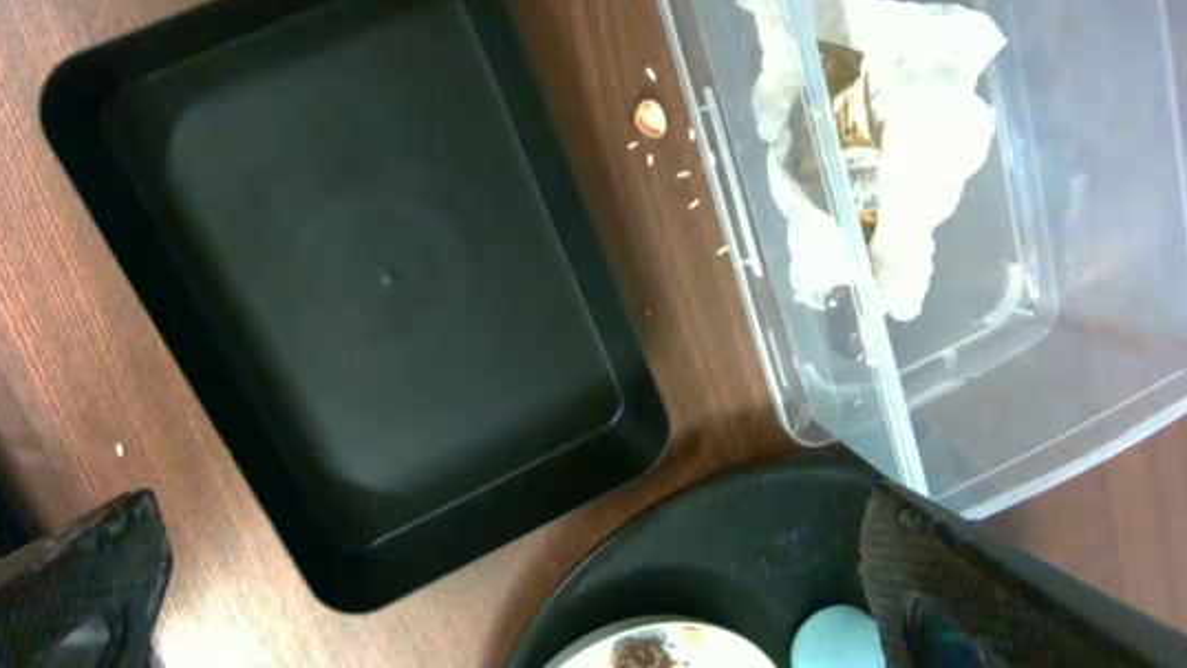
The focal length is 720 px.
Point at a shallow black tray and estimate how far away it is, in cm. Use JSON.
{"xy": [305, 137], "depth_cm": 32.7}
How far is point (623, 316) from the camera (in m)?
0.358
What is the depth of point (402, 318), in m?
0.352
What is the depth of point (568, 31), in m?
0.346
